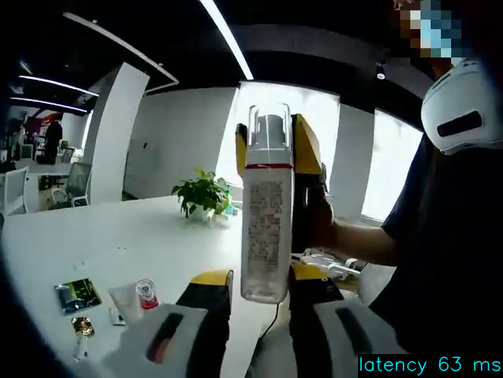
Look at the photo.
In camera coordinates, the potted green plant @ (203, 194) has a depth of 3.3 feet.
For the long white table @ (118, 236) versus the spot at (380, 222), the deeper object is the spot at (380, 222).
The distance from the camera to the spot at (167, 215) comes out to 3.3 feet.
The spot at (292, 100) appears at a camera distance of 7.8 feet.
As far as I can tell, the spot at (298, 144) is 0.3 feet from the camera.
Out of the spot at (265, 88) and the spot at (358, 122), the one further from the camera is the spot at (265, 88).
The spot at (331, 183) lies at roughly 7.4 feet from the camera.
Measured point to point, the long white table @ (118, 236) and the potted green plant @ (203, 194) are 1.9 feet apart.
